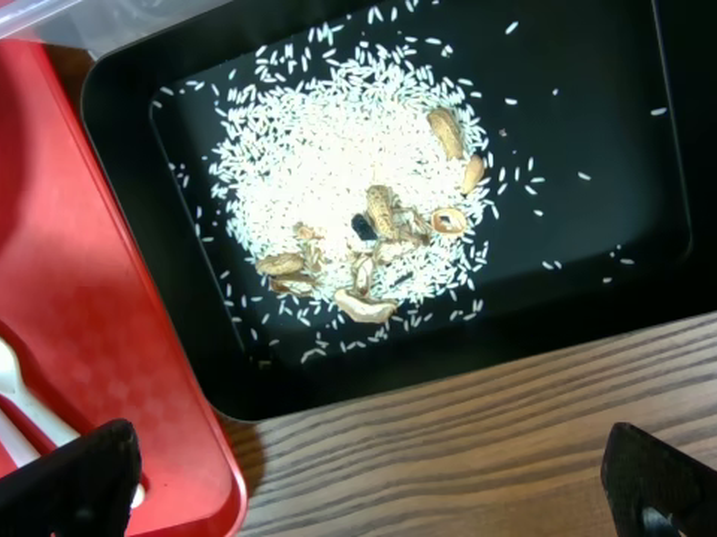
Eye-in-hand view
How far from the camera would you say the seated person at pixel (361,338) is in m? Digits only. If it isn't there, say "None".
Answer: None
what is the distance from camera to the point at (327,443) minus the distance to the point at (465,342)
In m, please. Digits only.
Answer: 0.040
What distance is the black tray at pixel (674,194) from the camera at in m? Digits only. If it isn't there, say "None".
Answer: 0.232
